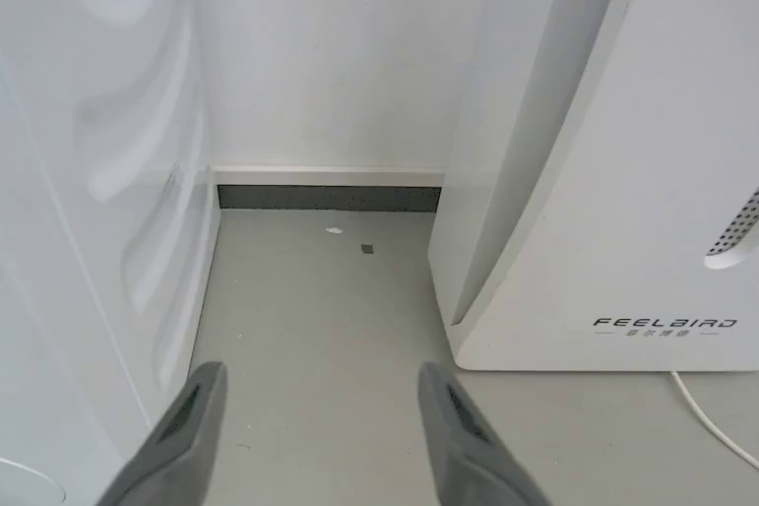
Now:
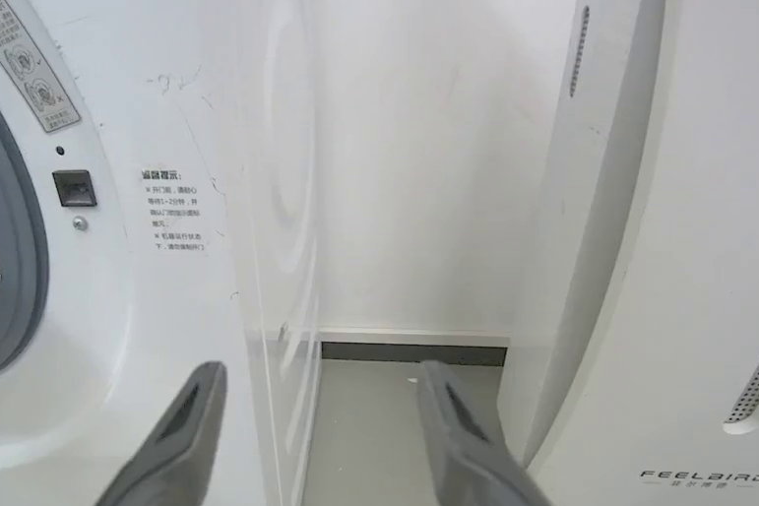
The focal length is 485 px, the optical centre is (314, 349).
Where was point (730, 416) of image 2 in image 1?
[712, 248]
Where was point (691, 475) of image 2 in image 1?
[651, 323]
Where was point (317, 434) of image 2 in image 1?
[212, 298]
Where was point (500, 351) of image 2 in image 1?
[433, 193]
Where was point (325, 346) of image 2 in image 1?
[222, 189]
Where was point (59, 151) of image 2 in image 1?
out of view
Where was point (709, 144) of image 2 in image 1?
out of view
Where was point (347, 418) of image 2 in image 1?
[249, 278]
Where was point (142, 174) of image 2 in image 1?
out of view
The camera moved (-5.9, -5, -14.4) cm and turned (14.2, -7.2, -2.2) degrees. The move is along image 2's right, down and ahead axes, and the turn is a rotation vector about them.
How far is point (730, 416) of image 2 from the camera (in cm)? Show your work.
Same point in image 1: (712, 248)
Lens distortion: too large to triangulate
Estimated depth ≈ 51.4 cm
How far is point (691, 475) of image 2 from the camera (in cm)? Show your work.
Same point in image 1: (651, 323)
Lens distortion: too large to triangulate
Estimated depth ≈ 56.2 cm
